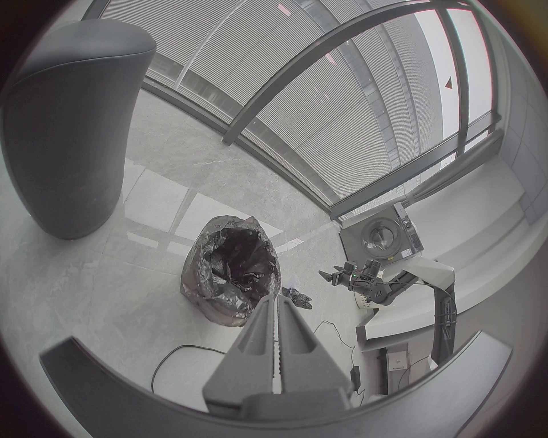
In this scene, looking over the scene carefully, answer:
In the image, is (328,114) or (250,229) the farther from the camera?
(328,114)

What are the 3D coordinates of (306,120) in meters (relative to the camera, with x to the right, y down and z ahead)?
(0.234, -0.711, 0.924)

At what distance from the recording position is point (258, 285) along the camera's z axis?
1.145 feet

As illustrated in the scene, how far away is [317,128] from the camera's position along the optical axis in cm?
98.1

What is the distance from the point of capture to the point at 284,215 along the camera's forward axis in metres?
1.025

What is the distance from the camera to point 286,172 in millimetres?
1264

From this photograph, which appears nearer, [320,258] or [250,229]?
[250,229]

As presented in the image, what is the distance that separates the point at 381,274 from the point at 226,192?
158.8 centimetres

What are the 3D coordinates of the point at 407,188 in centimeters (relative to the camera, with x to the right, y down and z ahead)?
(168.2, -38.6, 144.8)

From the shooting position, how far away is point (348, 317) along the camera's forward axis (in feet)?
3.448

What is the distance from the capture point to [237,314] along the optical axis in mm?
247

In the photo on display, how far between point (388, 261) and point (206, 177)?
1729 millimetres

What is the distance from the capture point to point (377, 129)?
955 mm

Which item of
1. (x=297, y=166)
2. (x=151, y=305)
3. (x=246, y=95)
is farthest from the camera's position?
(x=297, y=166)

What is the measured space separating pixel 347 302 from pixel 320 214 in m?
0.935

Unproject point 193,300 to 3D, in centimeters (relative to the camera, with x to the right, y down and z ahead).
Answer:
(-15.0, 15.1, 23.4)

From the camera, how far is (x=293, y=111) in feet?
2.849

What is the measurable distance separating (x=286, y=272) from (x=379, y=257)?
1.187m

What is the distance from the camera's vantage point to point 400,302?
116.3 cm

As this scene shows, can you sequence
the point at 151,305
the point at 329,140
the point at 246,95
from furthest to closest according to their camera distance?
the point at 329,140
the point at 246,95
the point at 151,305

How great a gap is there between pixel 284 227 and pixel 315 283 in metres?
0.433

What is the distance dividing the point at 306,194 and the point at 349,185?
53.6 centimetres

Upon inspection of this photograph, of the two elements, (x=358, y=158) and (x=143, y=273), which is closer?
(x=143, y=273)
